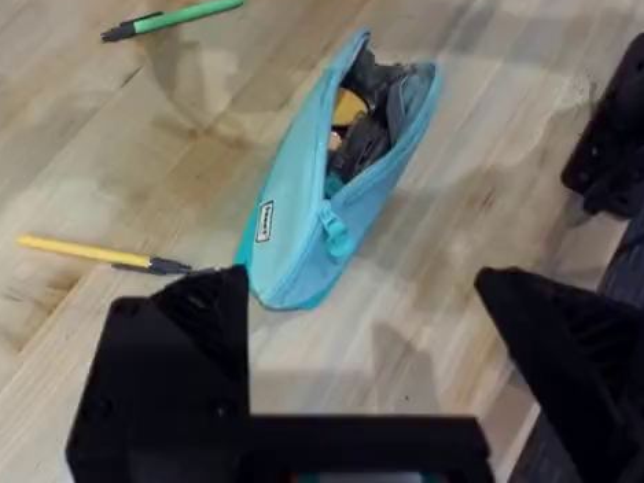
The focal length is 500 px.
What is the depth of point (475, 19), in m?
0.51
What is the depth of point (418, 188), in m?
0.45
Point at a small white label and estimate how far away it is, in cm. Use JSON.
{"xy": [264, 217], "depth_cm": 37.9}
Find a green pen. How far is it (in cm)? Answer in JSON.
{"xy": [151, 22], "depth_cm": 48.2}
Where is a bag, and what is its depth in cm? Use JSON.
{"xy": [306, 227], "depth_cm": 33.0}
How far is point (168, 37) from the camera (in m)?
0.49
